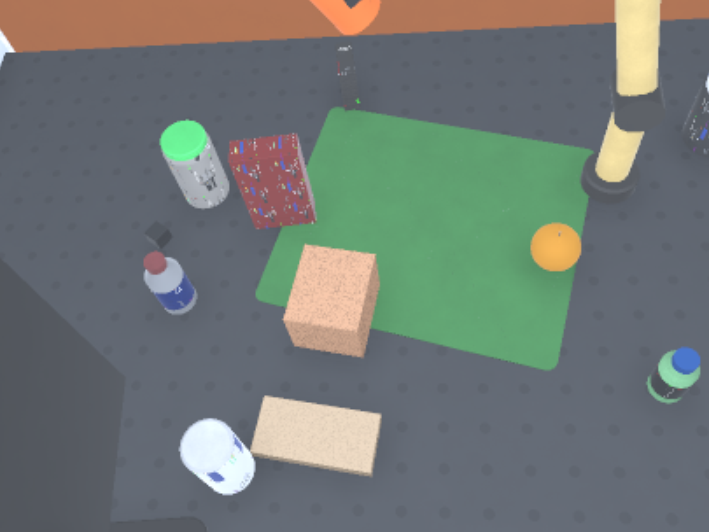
Estimate the camera's range to the box at pixel (317,436).
A: 38 inches
B: 18 inches
A
What is the depth value of the bottle at pixel (168,284)?
A: 14 inches
B: 24 inches
C: 40 inches
C
Determine whether point (522,58) is positioned farther from the camera than point (590,385).
A: Yes
B: No
A
What's the camera depth reading for point (433,20)?
A: 54 inches
B: 30 inches
A
